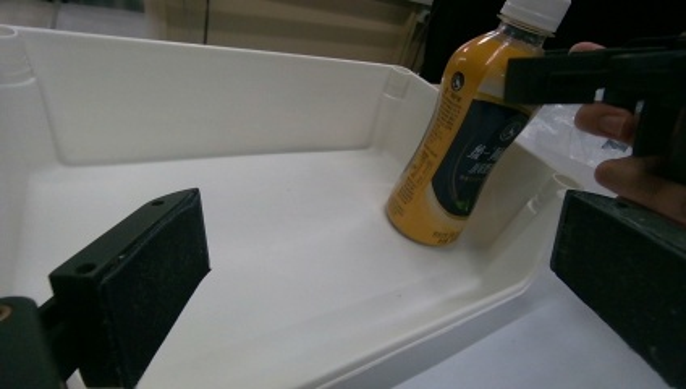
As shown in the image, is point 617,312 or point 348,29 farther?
point 348,29

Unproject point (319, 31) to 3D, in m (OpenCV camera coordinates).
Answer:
(-0.108, -0.745, 1.604)

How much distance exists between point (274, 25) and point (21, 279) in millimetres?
1525

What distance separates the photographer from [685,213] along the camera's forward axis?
186 mm

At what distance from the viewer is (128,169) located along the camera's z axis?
24.2 cm

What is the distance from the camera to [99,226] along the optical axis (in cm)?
20.0

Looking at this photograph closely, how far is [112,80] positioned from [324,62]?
148 mm

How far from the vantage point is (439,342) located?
0.197 metres

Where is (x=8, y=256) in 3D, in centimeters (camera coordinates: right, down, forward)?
(-15.7, 2.9, 16.4)

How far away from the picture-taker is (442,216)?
242mm

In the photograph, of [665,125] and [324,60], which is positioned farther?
[324,60]

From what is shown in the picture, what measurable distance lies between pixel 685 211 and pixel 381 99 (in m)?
0.228

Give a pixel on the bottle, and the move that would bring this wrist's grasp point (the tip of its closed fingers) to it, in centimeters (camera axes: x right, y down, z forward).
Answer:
(452, 153), offset (5.9, -3.3, 10.7)

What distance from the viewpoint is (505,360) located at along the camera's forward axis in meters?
0.198

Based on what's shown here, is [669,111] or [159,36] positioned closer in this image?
[669,111]

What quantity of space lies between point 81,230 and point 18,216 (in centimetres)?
3.0

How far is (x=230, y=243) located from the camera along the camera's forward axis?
0.216 m

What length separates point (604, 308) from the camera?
3.17 inches
